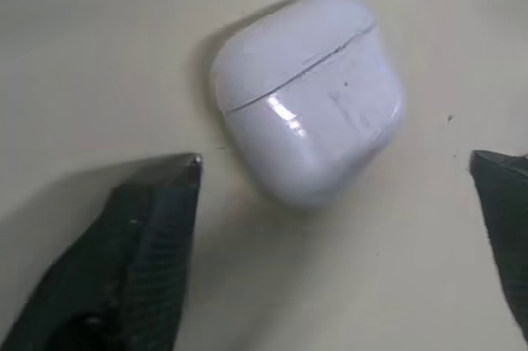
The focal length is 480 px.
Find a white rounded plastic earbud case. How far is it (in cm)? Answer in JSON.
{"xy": [310, 100], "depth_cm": 10.9}
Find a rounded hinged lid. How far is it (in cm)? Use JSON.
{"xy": [297, 36], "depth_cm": 11.1}
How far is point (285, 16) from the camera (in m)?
0.12
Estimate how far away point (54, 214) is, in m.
0.09
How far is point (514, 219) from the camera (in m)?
0.08
